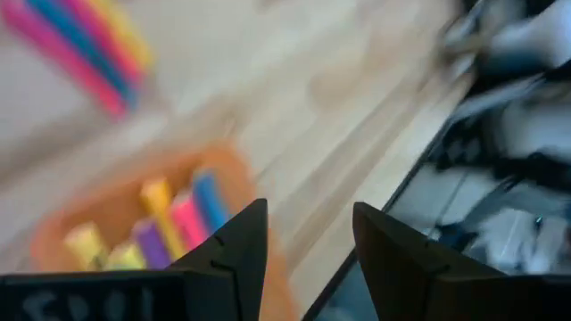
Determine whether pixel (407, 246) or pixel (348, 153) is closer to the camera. pixel (407, 246)
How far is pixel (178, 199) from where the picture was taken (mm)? 217 mm
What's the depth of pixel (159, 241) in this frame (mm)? 219 mm
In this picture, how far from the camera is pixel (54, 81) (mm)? 186 mm
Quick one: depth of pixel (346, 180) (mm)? 377 mm
